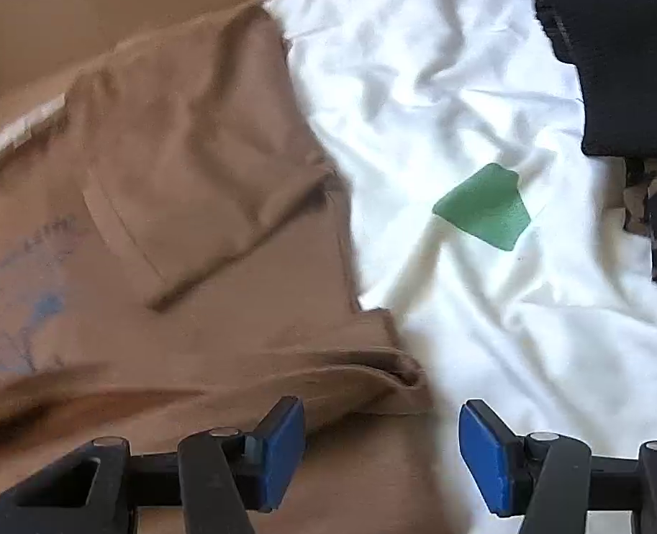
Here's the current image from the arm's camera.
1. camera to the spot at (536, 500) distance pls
6.6 cm
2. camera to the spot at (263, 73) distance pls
36.5 cm
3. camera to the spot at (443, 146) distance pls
27.9 cm
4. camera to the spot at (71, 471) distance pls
7.5 cm
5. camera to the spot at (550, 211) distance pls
23.1 cm
